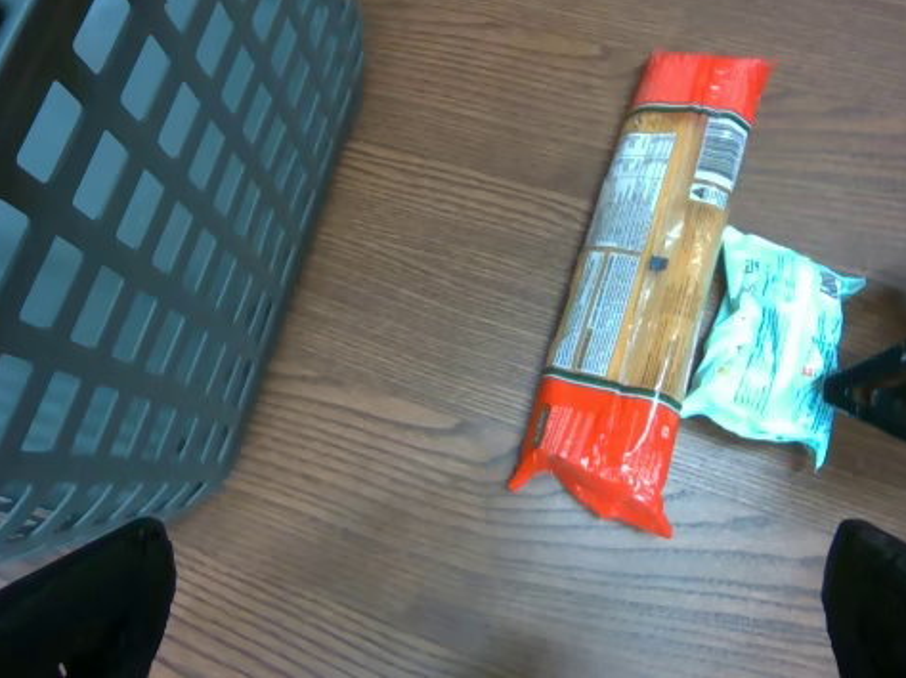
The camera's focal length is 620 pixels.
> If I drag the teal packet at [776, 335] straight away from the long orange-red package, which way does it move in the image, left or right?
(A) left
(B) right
B
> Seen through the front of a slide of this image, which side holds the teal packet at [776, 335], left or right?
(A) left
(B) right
B
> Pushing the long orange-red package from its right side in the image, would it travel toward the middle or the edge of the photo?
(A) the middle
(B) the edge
A
